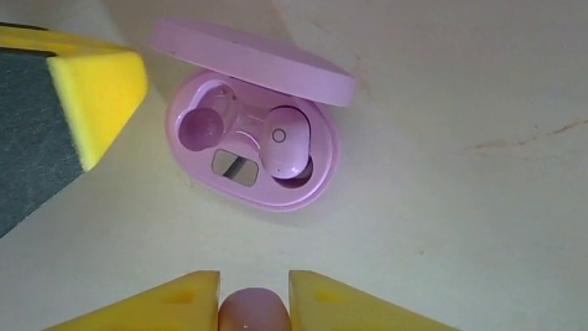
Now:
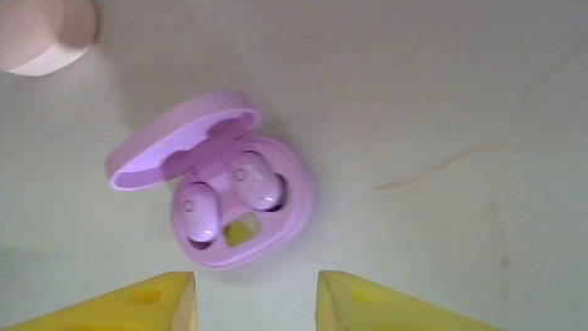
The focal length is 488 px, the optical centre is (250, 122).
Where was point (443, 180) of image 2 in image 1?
[558, 146]
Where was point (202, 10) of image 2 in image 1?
out of view
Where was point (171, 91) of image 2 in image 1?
out of view
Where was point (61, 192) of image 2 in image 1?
hidden
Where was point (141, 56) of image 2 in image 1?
out of view
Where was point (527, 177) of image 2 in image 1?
out of view
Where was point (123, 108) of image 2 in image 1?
out of view
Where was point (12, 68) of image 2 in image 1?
out of view
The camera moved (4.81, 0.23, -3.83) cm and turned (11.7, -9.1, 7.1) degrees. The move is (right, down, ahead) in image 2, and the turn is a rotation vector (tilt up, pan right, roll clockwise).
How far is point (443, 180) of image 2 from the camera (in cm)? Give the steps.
Match in image 1: (558, 146)
Lens distortion: small
Corrected for the turn = (558, 146) rotated by (-11.7, 9.1, -7.1) degrees = (697, 208)
Disparity in x = 697 - 443 = 254 px
Pixels from centre = 697 - 250 = 447 px
Depth = (focal length * move right - pixels from centre * move ahead) / disparity = (488 * 4.81 - 447 * (-3.83)) / 254 = (2347.28 - (-1712.01)) / 254 = 4059.29 / 254 = 16.0 cm
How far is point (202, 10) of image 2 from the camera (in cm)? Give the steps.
Match in image 1: out of view, so can't triangulate
Depth by eye ≈ 21.2 cm
